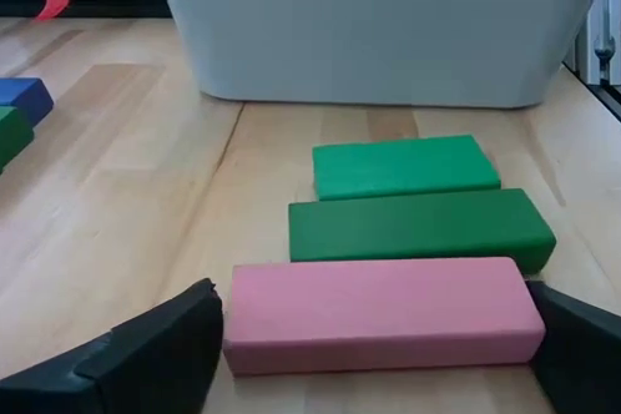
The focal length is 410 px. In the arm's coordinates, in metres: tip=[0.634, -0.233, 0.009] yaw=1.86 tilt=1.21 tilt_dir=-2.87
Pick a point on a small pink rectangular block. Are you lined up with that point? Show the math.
Small pink rectangular block: pixel (382, 314)
Going straight down, the gripper lands at: (372, 298)
Gap right in the image: about 0.001 m
Gap up in the image: about -0.012 m
Image right, in the arm's axes = (cos(yaw), sin(yaw)) = (cos(1.86), sin(1.86)) = (-0.285, 0.958)
Image up, in the arm's axes = (-sin(yaw), cos(yaw)) = (-0.958, -0.285)
Move = gap right * image right + gap up * image up = 0.001 * (-0.285, 0.958) + (-0.012) * (-0.958, -0.285) = (0.011, 0.004) m
New position = tip + move = (0.634, -0.233) + (0.011, 0.004) = (0.645, -0.229) m
Length of the move = sqrt(0.011^2 + 0.004^2) = 0.012 m
Lined up (within 0.02 m)? 0.012 < 0.02, so yes
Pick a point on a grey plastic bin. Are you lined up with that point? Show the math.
Grey plastic bin: pixel (369, 56)
Going straight down, the gripper lands at: (372, 298)
Gap right in the image: about 0.004 m
Gap up in the image: about 0.112 m
Image right, in the arm's axes = (cos(yaw), sin(yaw)) = (cos(1.86), sin(1.86)) = (-0.285, 0.958)
Image up, in the arm's axes = (-sin(yaw), cos(yaw)) = (-0.958, -0.285)
Move = gap right * image right + gap up * image up = 0.004 * (-0.285, 0.958) + 0.112 * (-0.958, -0.285) = (-0.108, -0.028) m
New position = tip + move = (0.634, -0.233) + (-0.108, -0.028) = (0.526, -0.261) m
Length of the move = sqrt((-0.108)^2 + (-0.028)^2) = 0.112 m
Lined up (within 0.02 m)? 0.112 >= 0.02, so no
